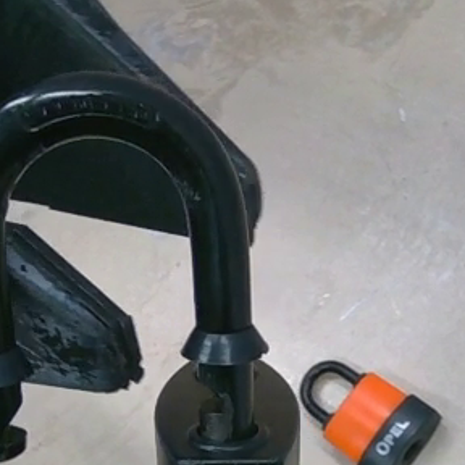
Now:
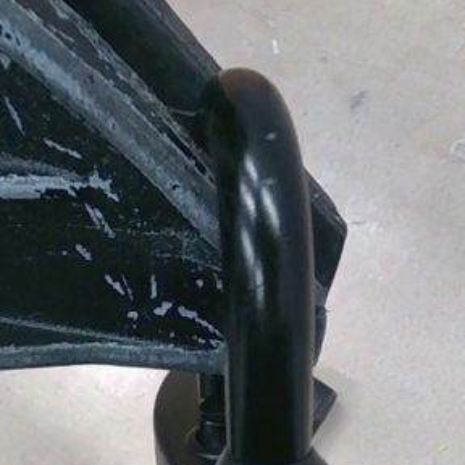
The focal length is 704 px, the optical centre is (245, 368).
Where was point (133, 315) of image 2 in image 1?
moved
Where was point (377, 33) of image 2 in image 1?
out of view
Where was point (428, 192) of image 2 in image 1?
out of view
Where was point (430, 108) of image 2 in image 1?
out of view
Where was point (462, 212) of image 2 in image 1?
out of view
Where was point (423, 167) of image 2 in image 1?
out of view
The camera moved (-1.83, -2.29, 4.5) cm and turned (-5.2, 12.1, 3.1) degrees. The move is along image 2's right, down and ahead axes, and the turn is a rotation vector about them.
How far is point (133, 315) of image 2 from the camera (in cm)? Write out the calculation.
Match in image 1: it moved, so can't triangulate
Estimated depth: about 8.9 cm
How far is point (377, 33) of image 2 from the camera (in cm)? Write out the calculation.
Match in image 1: out of view, so can't triangulate
Estimated depth: about 34.7 cm
